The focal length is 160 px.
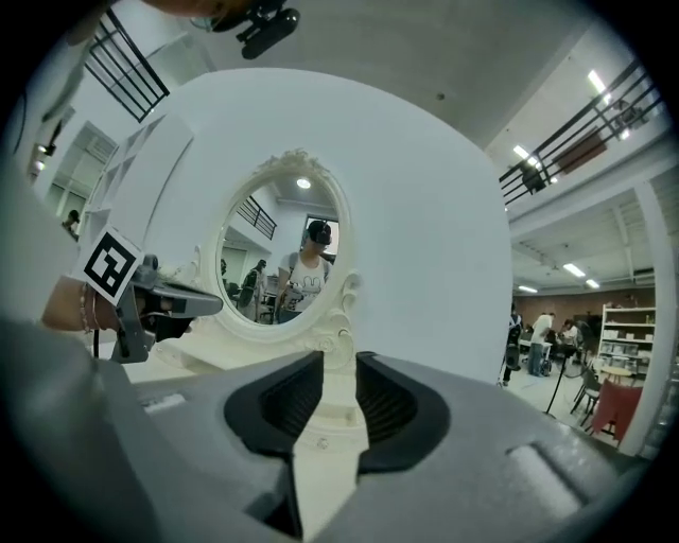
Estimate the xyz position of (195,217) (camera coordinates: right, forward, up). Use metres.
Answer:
(-0.607, 0.510, 0.221)

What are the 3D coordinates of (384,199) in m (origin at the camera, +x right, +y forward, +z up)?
(0.155, 0.539, 0.257)

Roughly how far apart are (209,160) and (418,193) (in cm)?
97.9

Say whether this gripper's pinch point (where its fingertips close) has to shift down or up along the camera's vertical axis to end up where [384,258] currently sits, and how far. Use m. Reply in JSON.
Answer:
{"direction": "up", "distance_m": 0.094}

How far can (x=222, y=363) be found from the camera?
1.105ft

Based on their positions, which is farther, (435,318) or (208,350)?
(435,318)

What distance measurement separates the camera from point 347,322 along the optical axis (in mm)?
469

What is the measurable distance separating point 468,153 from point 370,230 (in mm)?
829

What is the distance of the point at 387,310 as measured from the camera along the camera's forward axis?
48.5cm

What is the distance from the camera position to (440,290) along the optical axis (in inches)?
19.96

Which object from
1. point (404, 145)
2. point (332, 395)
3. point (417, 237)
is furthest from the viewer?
point (404, 145)

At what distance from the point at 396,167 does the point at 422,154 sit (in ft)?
0.63

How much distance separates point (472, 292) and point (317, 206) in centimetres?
68.4

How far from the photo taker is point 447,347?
0.48 m

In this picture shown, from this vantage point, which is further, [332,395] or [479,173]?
[479,173]

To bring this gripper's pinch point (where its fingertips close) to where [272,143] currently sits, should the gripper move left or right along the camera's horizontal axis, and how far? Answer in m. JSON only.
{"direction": "left", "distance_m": 0.300}

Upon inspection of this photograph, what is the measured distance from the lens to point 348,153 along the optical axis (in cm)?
56.2

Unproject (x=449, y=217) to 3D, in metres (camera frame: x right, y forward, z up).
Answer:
(0.429, 0.552, 0.212)

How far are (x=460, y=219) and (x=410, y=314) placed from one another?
45.5 centimetres

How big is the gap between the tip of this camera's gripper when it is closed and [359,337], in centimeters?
39.8

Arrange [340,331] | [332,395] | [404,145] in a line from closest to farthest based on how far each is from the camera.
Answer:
[332,395]
[340,331]
[404,145]

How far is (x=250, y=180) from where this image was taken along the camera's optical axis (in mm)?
526

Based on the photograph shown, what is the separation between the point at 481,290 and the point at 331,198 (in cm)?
68.2

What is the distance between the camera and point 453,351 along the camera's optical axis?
481 millimetres

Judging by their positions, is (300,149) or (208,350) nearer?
(208,350)

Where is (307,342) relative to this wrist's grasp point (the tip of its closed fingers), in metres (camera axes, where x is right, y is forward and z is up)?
(-0.099, 0.356, -0.166)

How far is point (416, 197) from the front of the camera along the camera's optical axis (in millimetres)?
552
